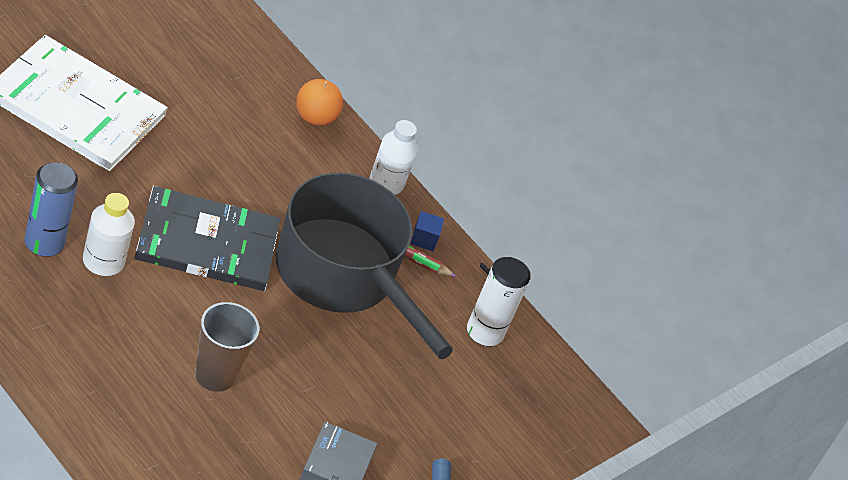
Q: closer to camera: the marker at (427, 262) or the surface at (612, 102)?
A: It's the marker at (427, 262).
Q: What depth does the camera see the cube at (427, 231) at? Roughly is fine.
A: About 10 ft.
Q: How far does the camera sit from the surface at (362, 457)? Roughly is fine.
A: I'd estimate 9 ft.
Q: Estimate the distance from the camera to the pot at (349, 249). Roughly is fine.
A: The camera is 10 ft from the pot at (349, 249).
Q: distance from camera to the bottle at (109, 236)? Roughly is fine.
A: I'd say 9 ft.
Q: Can you measure the surface at (735, 88) to the surface at (362, 457)? Roughly is fine.
A: approx 7 ft
